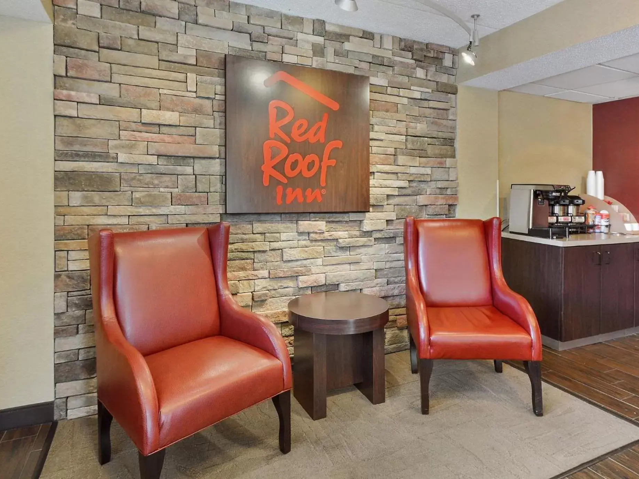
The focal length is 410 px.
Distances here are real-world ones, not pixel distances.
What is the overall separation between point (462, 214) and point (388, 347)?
1314 millimetres

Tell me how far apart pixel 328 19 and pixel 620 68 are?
2.42m

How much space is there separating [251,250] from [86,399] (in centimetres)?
128

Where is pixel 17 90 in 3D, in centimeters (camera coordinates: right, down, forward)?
(-157, -78, 220)

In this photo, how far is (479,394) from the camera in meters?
2.59

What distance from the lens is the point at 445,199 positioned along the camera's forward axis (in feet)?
11.5

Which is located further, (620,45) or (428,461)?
(620,45)

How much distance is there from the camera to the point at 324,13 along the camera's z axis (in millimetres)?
2832

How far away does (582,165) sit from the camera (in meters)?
4.50

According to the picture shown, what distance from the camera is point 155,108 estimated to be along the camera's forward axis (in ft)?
8.26

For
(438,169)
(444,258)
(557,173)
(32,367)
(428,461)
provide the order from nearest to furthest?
(428,461)
(32,367)
(444,258)
(438,169)
(557,173)

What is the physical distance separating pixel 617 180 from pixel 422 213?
8.12ft

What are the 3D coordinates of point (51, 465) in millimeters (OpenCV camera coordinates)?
(-1237, 1048, 1947)

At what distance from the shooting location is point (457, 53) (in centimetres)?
350

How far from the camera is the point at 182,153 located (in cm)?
259

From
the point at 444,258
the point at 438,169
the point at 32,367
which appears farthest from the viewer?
the point at 438,169

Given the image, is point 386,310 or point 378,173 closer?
point 386,310

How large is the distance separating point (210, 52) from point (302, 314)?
174 centimetres

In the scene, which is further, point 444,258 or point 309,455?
point 444,258

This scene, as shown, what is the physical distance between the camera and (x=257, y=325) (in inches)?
81.0

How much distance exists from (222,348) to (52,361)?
1.05 m

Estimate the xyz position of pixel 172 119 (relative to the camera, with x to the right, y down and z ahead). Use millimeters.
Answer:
(-898, -737, 2558)

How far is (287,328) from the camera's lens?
296 cm
